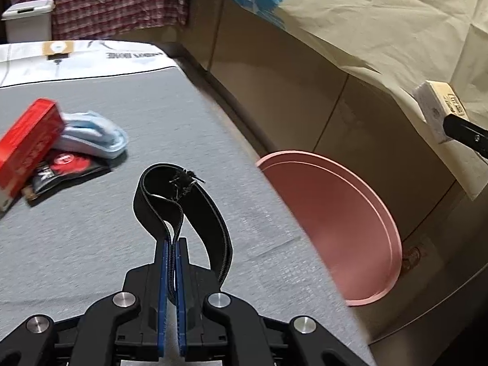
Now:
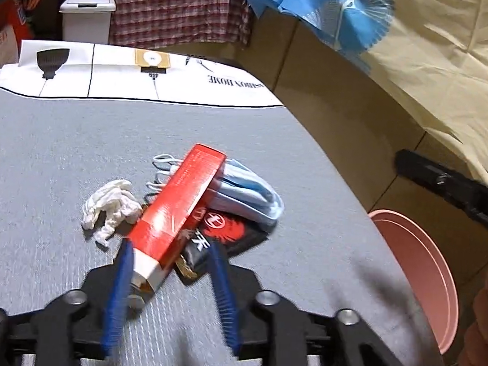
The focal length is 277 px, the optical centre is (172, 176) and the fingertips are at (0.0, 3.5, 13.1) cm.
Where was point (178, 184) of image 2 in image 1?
[17, 127]
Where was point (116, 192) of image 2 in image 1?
out of view
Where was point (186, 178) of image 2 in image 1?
[23, 122]
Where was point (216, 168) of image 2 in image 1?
[45, 112]
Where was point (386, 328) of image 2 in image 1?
[250, 255]
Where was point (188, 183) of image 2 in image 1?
[23, 125]
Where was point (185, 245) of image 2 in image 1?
[30, 176]
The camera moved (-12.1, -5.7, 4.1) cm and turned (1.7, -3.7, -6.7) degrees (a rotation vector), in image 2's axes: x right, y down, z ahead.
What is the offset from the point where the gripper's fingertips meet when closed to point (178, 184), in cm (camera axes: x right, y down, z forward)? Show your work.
In image 1: (17, 127)
Lens distortion: too large to triangulate
Depth ≈ 18.1 cm
Right of the camera = (x - centre x) * depth / focal length = (178 - 172) * 18.1 / 277 = 0.4 cm
Down from the camera = (y - centre y) * depth / focal length = (184 - 176) * 18.1 / 277 = 0.5 cm
Offset = (right, down, depth) - fingertips = (0.4, 0.5, 18.1) - (0.0, 3.5, 13.1) = (0.4, -3.0, 5.0) cm
Between the fingers? no
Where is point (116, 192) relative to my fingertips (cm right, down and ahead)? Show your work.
In image 1: out of view, so can't triangulate
Depth ≈ 19.6 cm
Right of the camera ≈ -4.1 cm
Down from the camera ≈ 1.2 cm
Offset = (right, down, depth) - fingertips = (-4.1, 1.2, 19.6) - (0.0, 3.5, 13.1) = (-4.1, -2.3, 6.5) cm
Between the fingers? no
